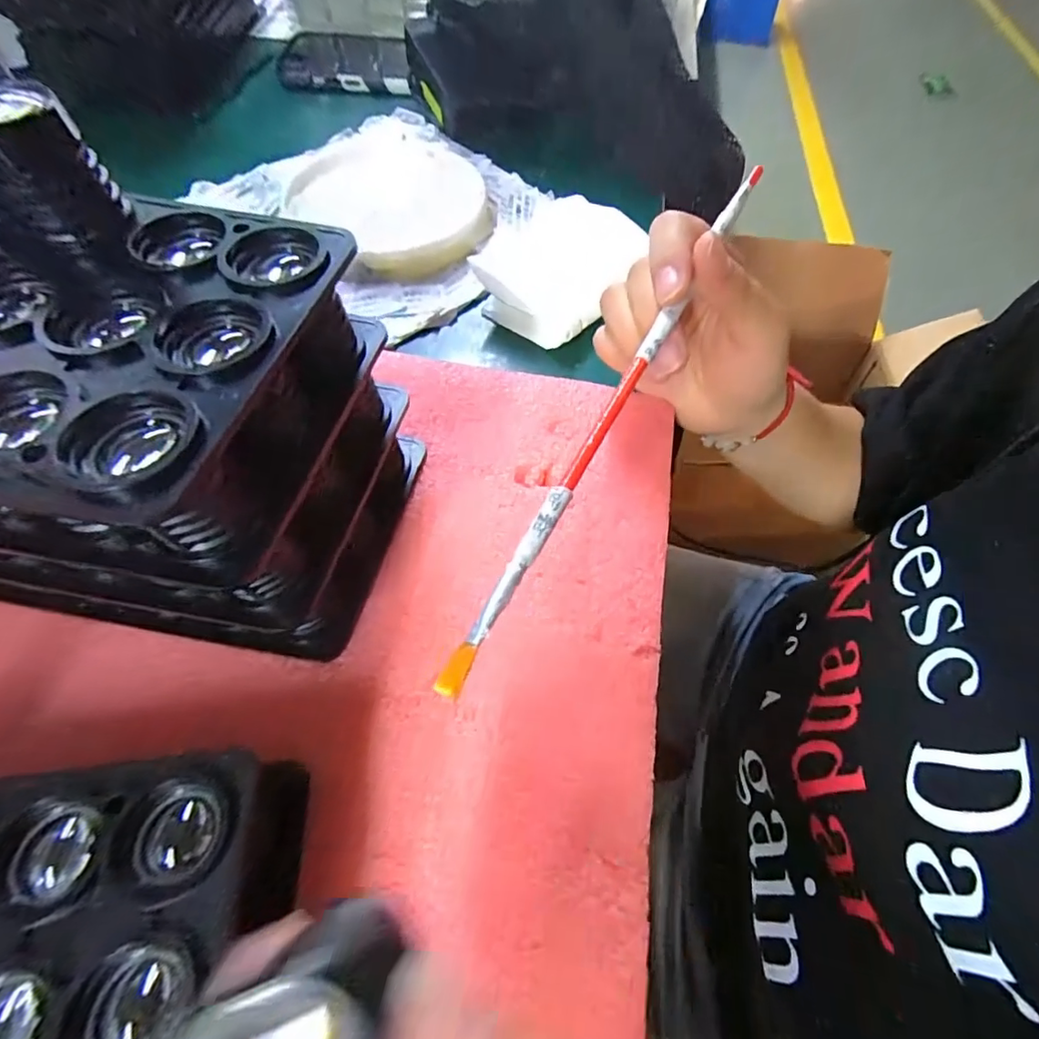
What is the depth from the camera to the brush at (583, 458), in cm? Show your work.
Edges: (754, 168), (442, 695)
True size parallel to the image plane ≈ 20.7 cm
Apparent size = √((754 − 442)² + (695 − 168)²) = 612 px
Focal length ≈ 540 px
Depth = focal length × true size / apparent size = 540 × 20.7 / 612 = 18.3 cm
